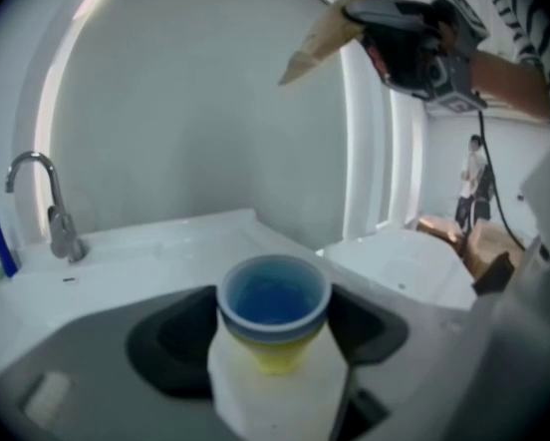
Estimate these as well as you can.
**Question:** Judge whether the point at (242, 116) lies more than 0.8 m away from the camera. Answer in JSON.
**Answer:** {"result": false}

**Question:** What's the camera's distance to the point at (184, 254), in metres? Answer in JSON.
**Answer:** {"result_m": 0.30}

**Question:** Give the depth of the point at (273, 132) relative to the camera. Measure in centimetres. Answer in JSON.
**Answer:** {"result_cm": 59}

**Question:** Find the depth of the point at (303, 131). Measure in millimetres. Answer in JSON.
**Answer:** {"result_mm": 670}

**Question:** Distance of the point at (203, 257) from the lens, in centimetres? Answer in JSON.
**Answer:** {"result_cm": 31}

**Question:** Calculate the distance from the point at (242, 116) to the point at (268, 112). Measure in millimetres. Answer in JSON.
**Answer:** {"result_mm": 124}

